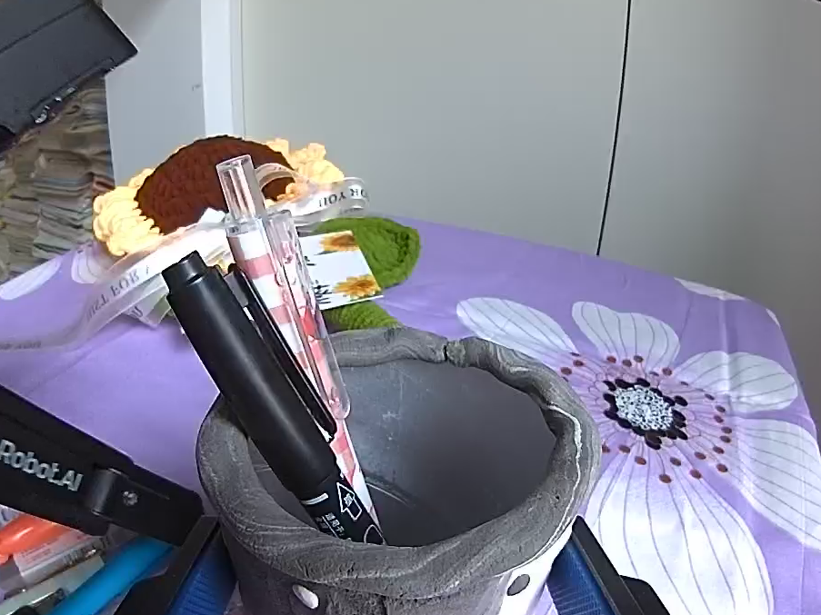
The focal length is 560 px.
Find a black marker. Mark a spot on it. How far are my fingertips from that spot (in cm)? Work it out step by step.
Where the fingertips would meet: pixel (397, 532), depth ≈ 12.9 cm
Black marker: pixel (248, 373), depth ≈ 8.9 cm
Forward = object depth − fingertip depth = 8.9 − 12.9 = -4.0 cm
Right of the fingertips ≈ -2.4 cm
Down from the fingertips ≈ -3.7 cm
Total distance = √(forward² + right² + down²) = √((-4.0)² + (-2.4)² + (-3.7)²) = 6.0 cm
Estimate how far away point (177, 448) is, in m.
0.233
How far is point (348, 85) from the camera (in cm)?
65.5
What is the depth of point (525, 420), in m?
0.110
